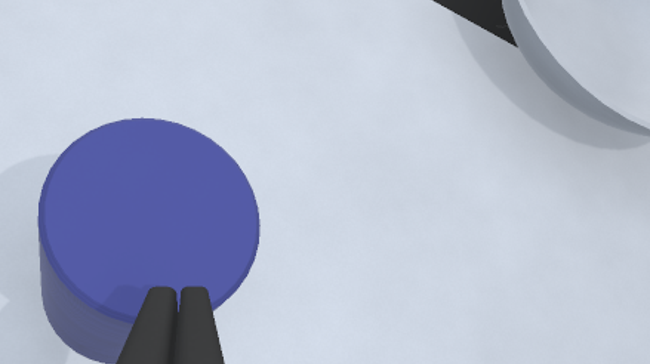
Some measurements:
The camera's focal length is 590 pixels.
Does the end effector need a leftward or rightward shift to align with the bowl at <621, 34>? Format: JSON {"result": "right"}
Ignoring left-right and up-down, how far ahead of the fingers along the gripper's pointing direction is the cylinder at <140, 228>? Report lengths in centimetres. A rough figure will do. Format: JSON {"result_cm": 2}
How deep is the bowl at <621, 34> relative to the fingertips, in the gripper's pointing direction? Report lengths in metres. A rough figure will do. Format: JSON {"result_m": 0.21}
